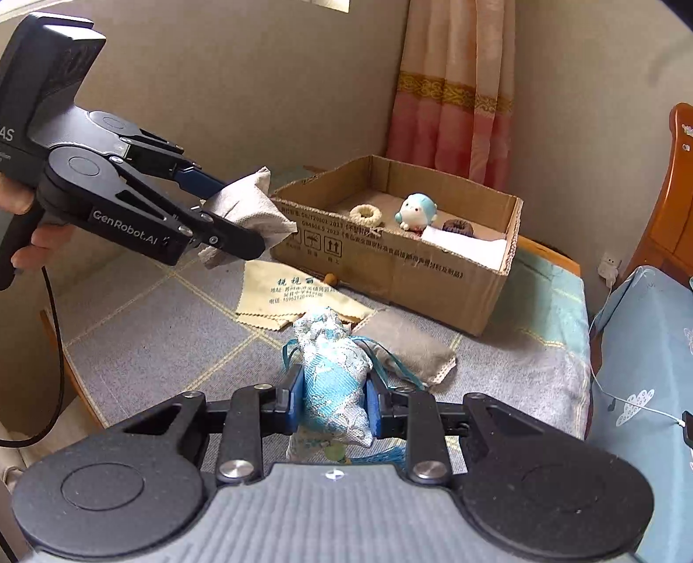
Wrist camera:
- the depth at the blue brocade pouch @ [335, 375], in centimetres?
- Approximately 12.9 centimetres
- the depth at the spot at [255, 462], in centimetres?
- Approximately 6.1 centimetres
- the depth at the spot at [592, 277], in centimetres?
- Approximately 105.7 centimetres
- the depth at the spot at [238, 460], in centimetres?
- Approximately 6.1 centimetres
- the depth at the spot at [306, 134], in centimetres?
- Approximately 62.2 centimetres
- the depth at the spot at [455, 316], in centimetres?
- Approximately 28.8 centimetres
